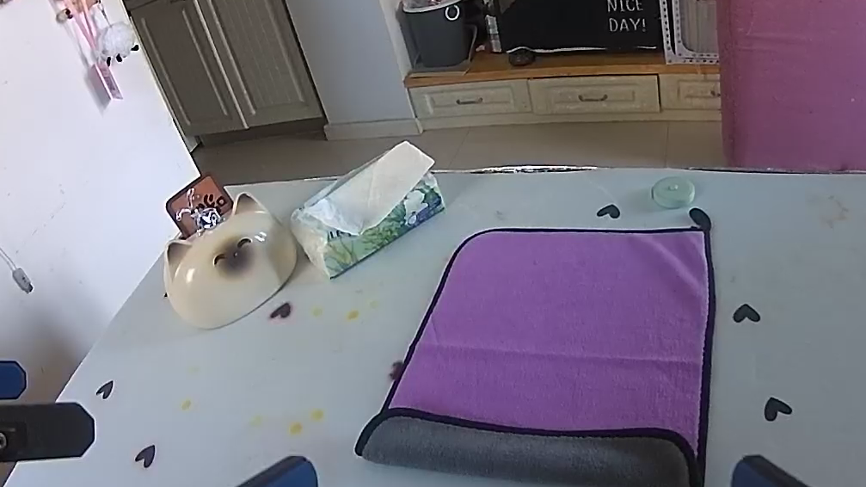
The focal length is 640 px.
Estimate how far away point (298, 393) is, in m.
0.63
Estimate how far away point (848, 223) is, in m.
0.67
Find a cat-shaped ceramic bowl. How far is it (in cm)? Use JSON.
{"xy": [226, 270], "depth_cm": 68.6}
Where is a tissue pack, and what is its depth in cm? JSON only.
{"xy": [384, 197], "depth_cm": 74.6}
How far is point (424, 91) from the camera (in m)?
2.43
